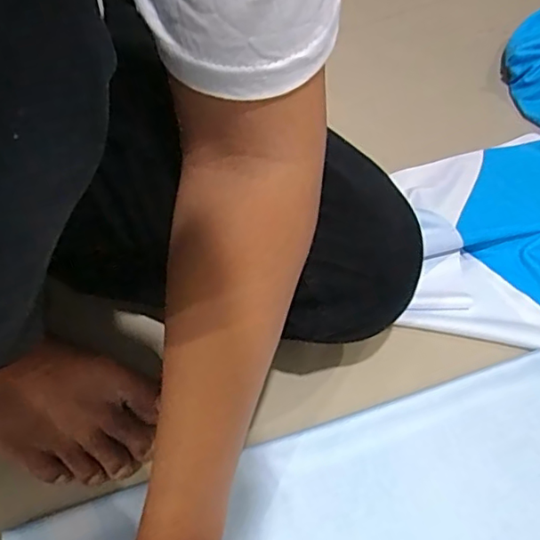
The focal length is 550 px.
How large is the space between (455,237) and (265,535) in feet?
1.084

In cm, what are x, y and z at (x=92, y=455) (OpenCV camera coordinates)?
(-13.4, 14.2, 41.8)

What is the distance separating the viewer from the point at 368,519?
40.3 centimetres

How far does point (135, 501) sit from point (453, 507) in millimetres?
242

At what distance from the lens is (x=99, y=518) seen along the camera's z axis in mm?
399

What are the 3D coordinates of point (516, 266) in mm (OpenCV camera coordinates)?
(249, -2, 551)

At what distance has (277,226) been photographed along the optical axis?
30.8cm

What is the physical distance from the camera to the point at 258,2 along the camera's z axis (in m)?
0.246

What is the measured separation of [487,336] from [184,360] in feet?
1.002

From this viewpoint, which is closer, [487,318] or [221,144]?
[221,144]

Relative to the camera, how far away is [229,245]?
31.2 centimetres

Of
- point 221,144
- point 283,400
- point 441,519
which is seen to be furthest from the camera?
point 283,400

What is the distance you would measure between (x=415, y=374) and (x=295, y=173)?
27.3cm

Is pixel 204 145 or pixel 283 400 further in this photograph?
pixel 283 400

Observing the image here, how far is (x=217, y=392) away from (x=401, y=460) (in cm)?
19.3

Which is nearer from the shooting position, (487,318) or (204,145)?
(204,145)

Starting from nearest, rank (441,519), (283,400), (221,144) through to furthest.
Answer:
1. (221,144)
2. (441,519)
3. (283,400)

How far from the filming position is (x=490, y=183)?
640 mm

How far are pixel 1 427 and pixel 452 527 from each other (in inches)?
13.68

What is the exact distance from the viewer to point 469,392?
46.8 centimetres

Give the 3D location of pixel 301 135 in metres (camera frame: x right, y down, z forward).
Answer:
(0.017, -0.069, 0.291)

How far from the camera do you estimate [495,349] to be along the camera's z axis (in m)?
0.495

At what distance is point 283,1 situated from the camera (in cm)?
25.1
